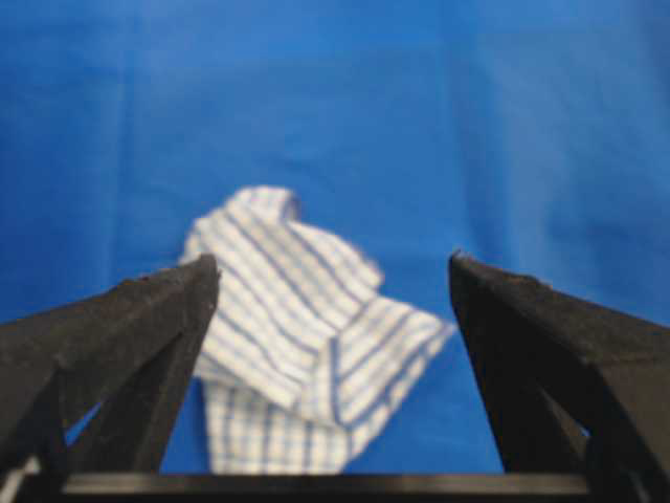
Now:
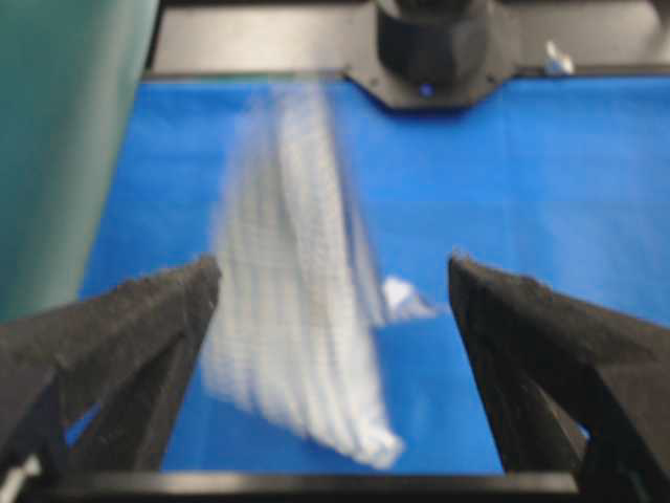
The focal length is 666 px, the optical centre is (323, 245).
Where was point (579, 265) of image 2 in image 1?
[516, 102]
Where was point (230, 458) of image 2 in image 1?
hidden
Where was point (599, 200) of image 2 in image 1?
[536, 21]
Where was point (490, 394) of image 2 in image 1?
on the gripper
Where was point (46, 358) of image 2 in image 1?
on the gripper
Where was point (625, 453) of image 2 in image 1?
on the gripper
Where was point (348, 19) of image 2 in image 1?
out of view
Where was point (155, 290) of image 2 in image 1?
on the gripper
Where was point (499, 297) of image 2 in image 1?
on the gripper
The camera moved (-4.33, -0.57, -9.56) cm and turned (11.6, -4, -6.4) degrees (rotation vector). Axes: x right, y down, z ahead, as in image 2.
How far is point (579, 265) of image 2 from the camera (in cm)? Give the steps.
Same point in image 1: (516, 102)
Lens distortion: small
With the camera's turn undone = (516, 102) rotated by (-11.6, 4, 6.4) degrees = (571, 262)
Disparity in x = 571 - 579 = -8 px, too small to triangulate
Depth ≈ 62.5 cm
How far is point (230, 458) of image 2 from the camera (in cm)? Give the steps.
Same point in image 1: hidden, so can't triangulate
Depth ≈ 55.0 cm
